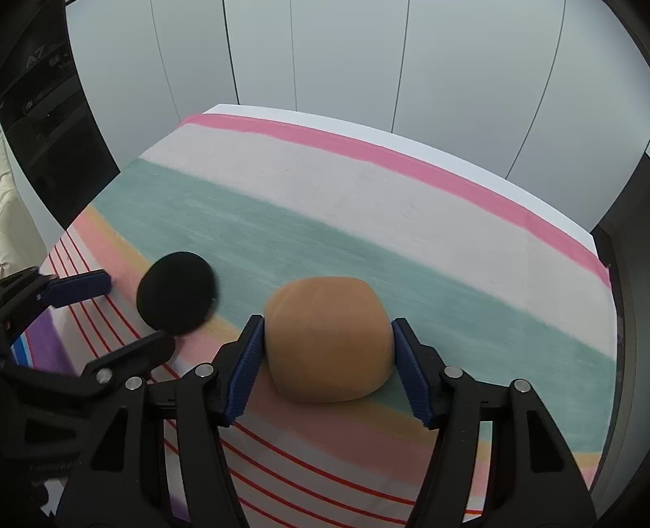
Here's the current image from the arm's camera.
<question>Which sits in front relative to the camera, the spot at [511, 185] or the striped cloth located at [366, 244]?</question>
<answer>The striped cloth located at [366, 244].</answer>
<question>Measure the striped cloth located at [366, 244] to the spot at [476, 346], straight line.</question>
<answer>About 9.2 cm.</answer>
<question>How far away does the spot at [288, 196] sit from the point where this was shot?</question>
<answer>About 18.0 cm.</answer>
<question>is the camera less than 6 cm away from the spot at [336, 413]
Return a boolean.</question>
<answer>False</answer>
